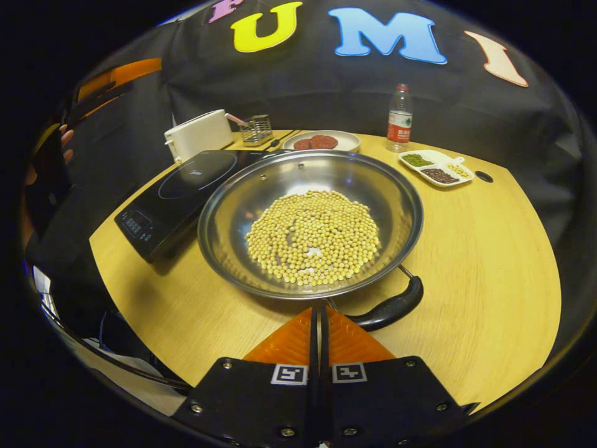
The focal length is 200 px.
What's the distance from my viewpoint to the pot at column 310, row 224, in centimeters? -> About 26.8 cm.
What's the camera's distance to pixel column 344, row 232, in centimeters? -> Depth: 24.9 cm.
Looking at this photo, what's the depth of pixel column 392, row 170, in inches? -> It's roughly 9.3 in from the lens.
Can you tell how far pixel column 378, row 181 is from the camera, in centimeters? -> The depth is 25.7 cm.
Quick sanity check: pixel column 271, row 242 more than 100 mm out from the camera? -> yes
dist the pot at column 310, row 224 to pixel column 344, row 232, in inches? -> About 1.9 in.
